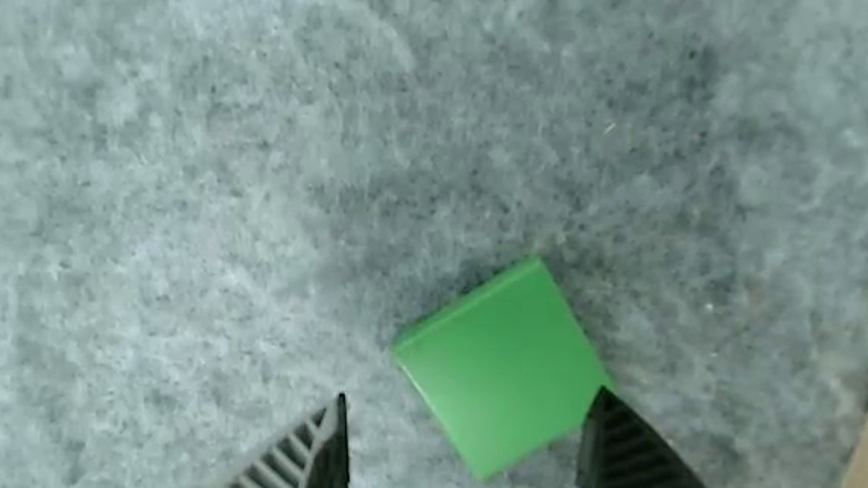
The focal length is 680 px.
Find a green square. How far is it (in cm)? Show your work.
Pixel: (506, 368)
Edge pixels: (435, 414), (578, 326)
Apparent size = √((578 − 435)² + (414 − 326)²) = 168 px
Physical size ≈ 3.4 cm
Distance from the camera = focal length × physical size / apparent size = 680 × 3.4 / 168 = 13.8 cm
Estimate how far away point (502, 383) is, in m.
0.141
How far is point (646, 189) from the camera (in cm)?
14.2
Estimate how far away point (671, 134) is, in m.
0.139
